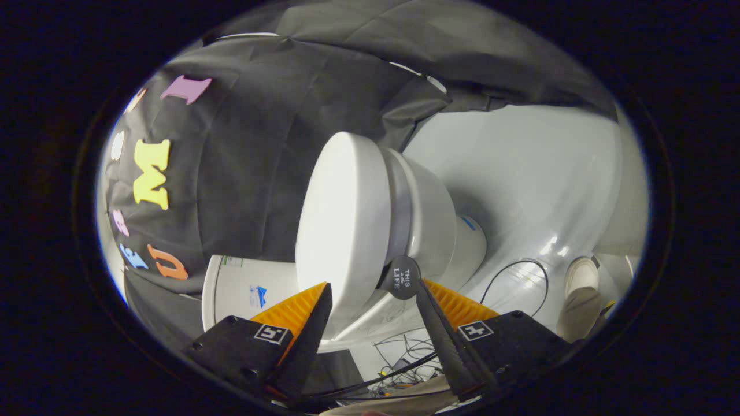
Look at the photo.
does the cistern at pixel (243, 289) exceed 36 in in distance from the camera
No.
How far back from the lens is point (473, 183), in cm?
59.5 cm.
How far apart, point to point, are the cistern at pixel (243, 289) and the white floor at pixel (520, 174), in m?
0.925 m.
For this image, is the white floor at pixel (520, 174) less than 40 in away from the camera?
Yes.
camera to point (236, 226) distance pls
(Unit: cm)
82.5 cm.
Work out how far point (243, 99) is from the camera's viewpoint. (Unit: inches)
19.8 in.
